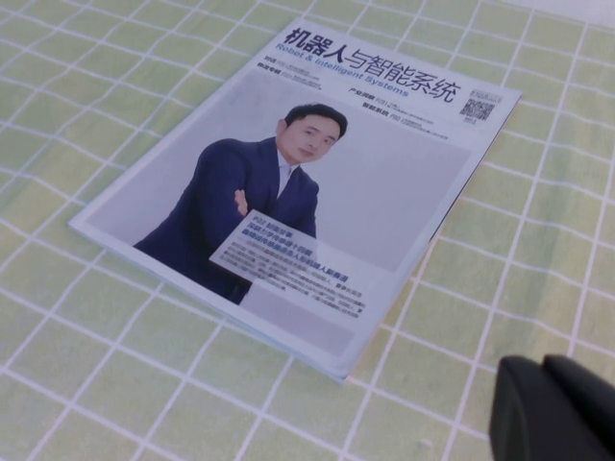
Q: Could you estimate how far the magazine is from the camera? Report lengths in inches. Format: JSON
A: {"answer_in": 16.4}
